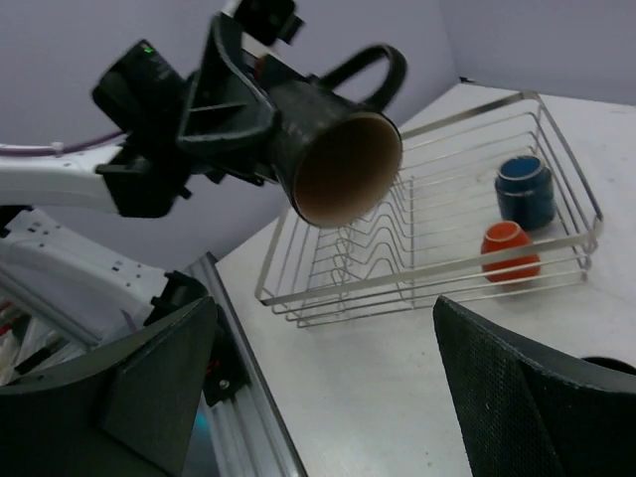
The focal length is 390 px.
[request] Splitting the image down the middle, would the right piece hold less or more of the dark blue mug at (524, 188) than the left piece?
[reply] more
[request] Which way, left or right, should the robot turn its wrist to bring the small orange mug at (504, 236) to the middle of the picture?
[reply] right
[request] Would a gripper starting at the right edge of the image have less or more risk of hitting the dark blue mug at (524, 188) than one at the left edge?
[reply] more
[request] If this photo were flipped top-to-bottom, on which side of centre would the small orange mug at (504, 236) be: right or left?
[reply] right
